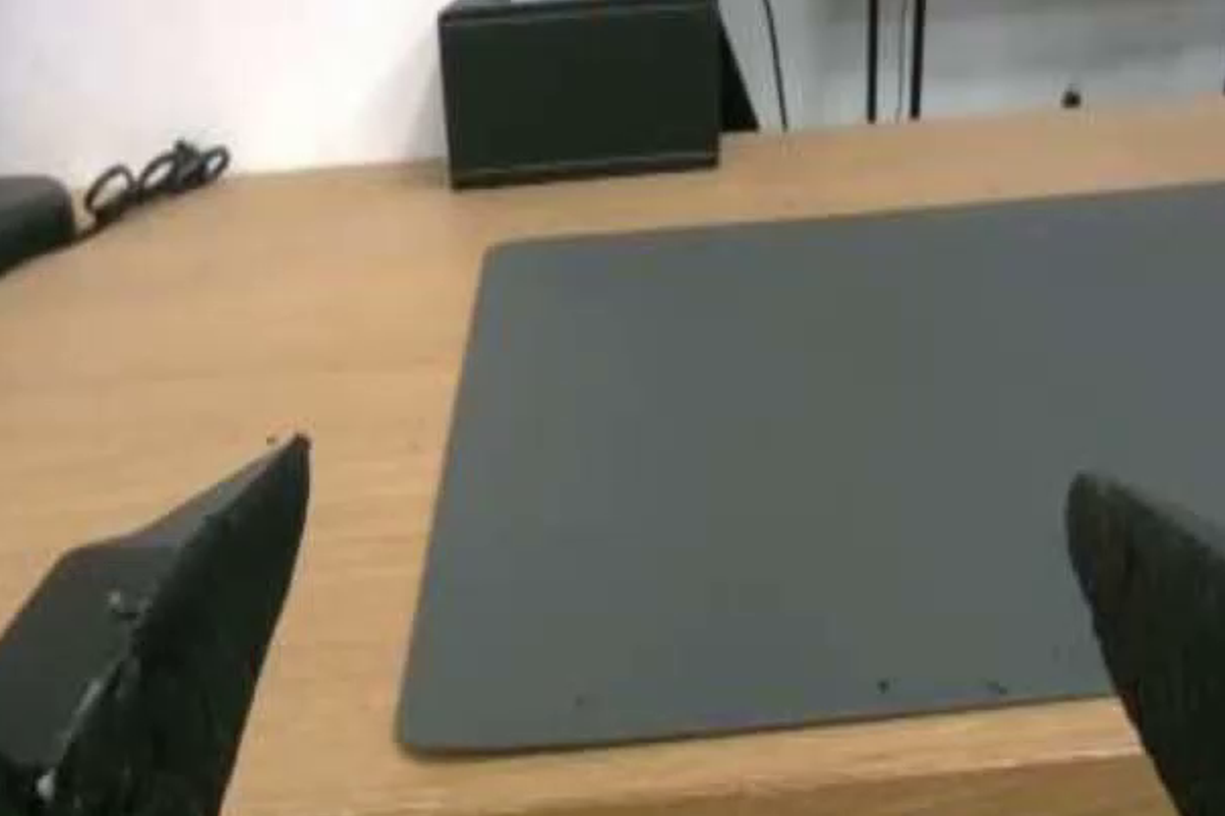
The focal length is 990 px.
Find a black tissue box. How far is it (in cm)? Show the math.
Position in the image: (591, 84)
Edge pixels: (445, 95), (719, 75)
Apparent size = √((719 - 445)² + (95 - 75)²) = 275 px
Physical size ≈ 19.7 cm
Depth = focal length · physical size / apparent size = 990 · 19.7 / 275 = 70.9 cm
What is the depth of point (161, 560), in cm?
9.9
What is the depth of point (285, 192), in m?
0.771
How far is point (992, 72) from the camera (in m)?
2.972
